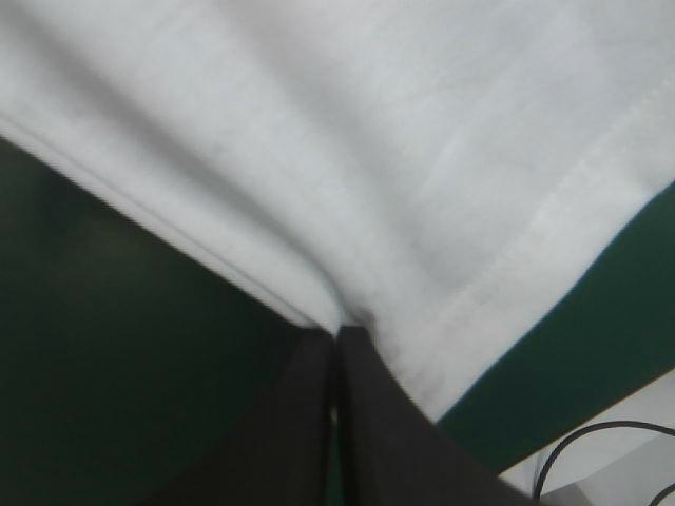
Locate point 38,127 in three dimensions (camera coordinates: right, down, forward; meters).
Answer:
(-0.055, -0.019, 0.098)

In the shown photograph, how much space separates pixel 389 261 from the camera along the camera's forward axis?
0.414 ft

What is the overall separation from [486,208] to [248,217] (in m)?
0.058

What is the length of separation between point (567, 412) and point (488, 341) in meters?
0.044

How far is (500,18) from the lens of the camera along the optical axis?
0.373ft

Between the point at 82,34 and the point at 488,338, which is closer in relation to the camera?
the point at 82,34

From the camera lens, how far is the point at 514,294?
136 millimetres

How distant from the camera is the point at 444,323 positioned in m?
0.136

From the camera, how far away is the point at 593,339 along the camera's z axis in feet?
0.490

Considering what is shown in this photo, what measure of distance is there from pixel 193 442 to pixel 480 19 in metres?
0.123

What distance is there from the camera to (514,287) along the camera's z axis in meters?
0.136

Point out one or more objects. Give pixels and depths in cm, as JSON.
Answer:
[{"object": "T-shirt", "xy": [401, 138], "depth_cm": 11.6}]

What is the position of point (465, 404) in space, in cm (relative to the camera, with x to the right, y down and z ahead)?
(3.8, 5.1, 15.1)

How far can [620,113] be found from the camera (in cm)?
12.9

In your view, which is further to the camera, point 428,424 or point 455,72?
point 455,72

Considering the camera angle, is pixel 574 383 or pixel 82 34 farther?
pixel 574 383

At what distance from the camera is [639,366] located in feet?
0.513

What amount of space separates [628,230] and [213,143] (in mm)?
107
